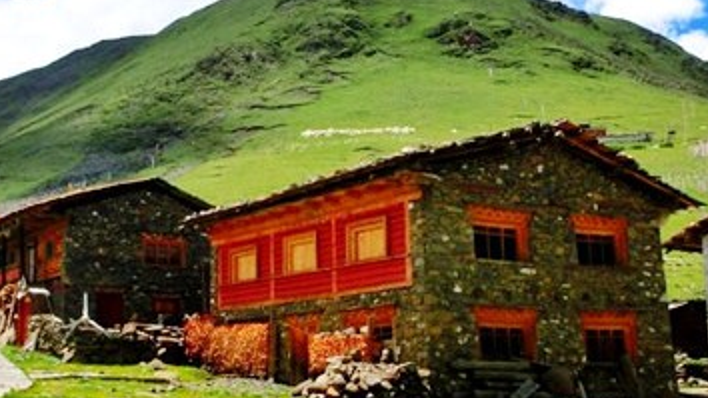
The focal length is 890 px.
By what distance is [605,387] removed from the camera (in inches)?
1290

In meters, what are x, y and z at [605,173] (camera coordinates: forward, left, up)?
(34.99, -9.22, 0.91)

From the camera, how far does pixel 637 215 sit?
35.5m

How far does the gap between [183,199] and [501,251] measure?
20.8m

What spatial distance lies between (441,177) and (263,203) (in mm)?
8944

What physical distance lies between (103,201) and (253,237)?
411 inches

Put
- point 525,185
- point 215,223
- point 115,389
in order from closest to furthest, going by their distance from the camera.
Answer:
point 115,389, point 525,185, point 215,223

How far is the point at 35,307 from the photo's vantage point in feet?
132

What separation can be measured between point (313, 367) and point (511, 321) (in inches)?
274

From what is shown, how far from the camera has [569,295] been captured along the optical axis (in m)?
32.7

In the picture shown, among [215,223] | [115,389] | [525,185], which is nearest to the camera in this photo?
[115,389]

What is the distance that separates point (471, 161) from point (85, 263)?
2126cm

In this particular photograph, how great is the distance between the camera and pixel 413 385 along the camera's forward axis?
92.8 ft

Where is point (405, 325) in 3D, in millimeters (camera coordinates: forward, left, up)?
(29711, -1623, -4182)

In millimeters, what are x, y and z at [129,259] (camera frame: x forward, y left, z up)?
(44577, 11554, -3077)

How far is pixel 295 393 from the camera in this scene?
29.2m

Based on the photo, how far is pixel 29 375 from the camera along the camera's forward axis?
29.3 metres

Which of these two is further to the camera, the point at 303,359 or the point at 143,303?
the point at 143,303

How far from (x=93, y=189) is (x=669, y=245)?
2830 cm

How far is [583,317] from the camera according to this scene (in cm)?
3289

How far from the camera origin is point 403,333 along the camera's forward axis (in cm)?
2970

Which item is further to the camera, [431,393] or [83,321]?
[83,321]
